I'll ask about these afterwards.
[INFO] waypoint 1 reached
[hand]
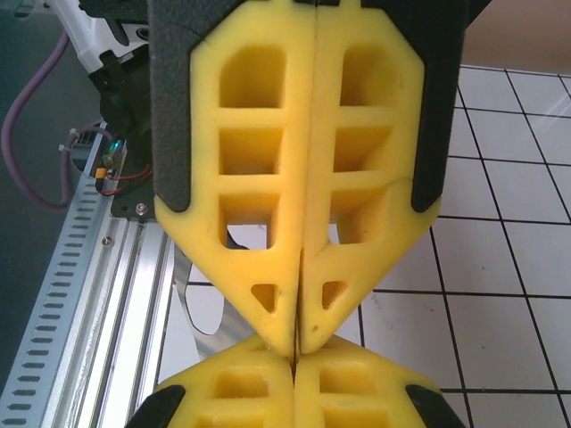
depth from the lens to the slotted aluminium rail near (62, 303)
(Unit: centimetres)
34.8 centimeters.
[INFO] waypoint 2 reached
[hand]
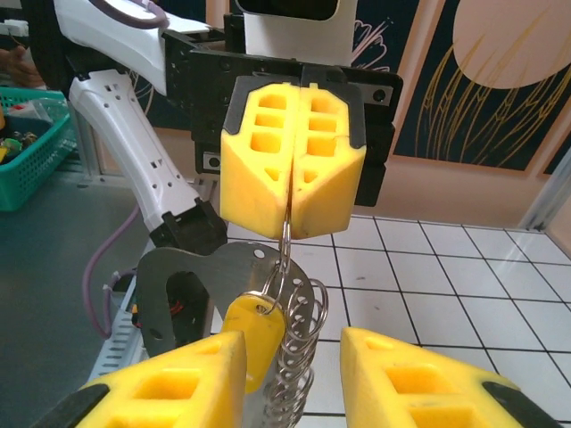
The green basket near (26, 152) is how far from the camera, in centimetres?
57.6 centimeters.
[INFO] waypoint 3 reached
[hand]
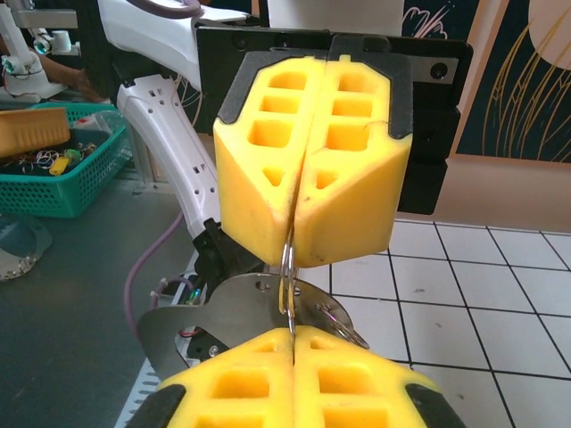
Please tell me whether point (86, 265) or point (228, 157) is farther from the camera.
Point (86, 265) is further.
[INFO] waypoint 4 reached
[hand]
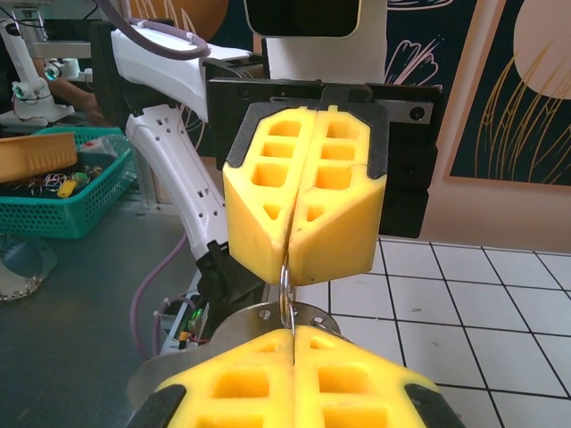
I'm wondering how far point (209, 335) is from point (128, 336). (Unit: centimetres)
Around 11.5 centimeters.
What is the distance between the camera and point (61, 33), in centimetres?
Roughly 69.5 centimeters.
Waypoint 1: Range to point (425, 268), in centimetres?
Its depth is about 40.8 centimeters.
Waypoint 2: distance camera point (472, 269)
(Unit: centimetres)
65.3 centimeters or so.
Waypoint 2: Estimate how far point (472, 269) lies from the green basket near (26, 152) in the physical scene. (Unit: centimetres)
My estimate is 80.7 centimeters.
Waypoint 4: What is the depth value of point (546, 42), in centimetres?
Point (546, 42) sits about 56.2 centimeters away.
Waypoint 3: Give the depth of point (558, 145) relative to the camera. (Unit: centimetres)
64.6 centimeters, roughly.
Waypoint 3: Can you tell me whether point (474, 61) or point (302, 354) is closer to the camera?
point (302, 354)
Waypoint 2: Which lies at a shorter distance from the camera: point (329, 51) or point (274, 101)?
Pretty sure it's point (274, 101).
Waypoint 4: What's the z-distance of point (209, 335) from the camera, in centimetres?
It's roughly 48.0 centimeters from the lens.
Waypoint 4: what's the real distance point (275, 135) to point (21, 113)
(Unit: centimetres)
I get 126.8 centimeters.
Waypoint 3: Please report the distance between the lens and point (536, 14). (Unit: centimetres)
The camera is 53.4 centimeters from point (536, 14).
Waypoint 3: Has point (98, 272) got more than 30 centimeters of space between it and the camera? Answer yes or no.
Yes
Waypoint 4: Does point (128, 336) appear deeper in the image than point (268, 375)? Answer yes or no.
Yes
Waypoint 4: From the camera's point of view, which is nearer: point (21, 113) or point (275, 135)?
That would be point (275, 135).
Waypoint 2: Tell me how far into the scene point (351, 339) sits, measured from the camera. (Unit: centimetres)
It's about 8.1 centimeters away.
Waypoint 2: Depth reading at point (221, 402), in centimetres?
Roughly 6.4 centimeters from the viewpoint.
